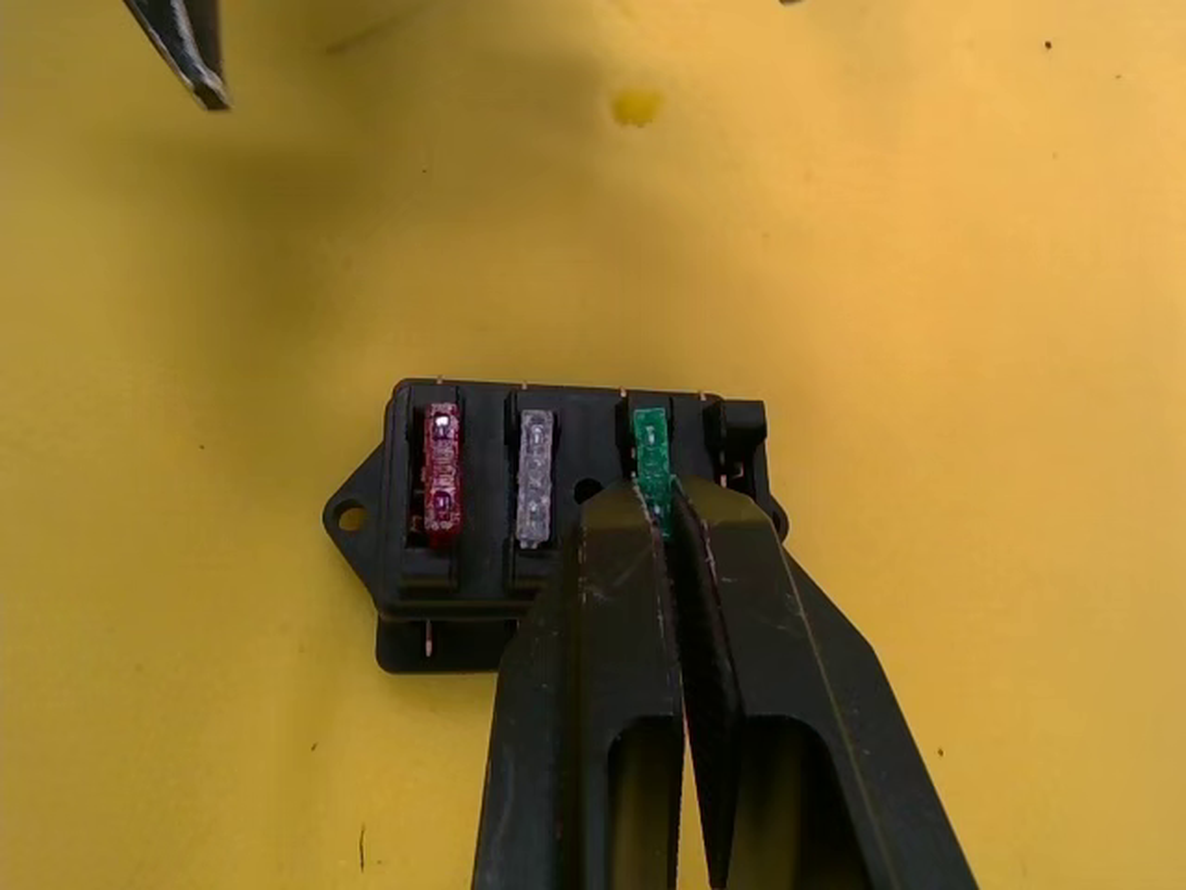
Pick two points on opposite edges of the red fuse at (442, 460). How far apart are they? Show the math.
True span ≈ 2.3 cm
Opposite edges: (442, 403), (442, 546)
Span in the image = 546 - 403 = 143 px
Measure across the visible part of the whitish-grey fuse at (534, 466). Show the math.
True span ≈ 2.2 cm
Opposite edges: (532, 548), (537, 411)
Span in the image = √((537 - 532)² + (548 - 411)²) = 137 px
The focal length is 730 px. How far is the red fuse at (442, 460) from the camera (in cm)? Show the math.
Distance from the camera = focal length · true span / span in the image = 730 · 2.3 / 143 = 11.7 cm
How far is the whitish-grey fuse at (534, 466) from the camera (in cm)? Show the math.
Distance from the camera = focal length · true span / span in the image = 730 · 2.2 / 137 = 11.7 cm
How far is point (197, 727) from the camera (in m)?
0.108
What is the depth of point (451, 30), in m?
0.155
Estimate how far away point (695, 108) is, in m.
0.165
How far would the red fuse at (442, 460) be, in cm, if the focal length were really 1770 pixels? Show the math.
Distance from the camera = focal length · true span / span in the image = 1770 · 2.3 / 143 = 28.5 cm
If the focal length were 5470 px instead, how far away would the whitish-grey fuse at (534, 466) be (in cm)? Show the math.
Distance from the camera = focal length · true span / span in the image = 5470 · 2.2 / 137 = 87.8 cm
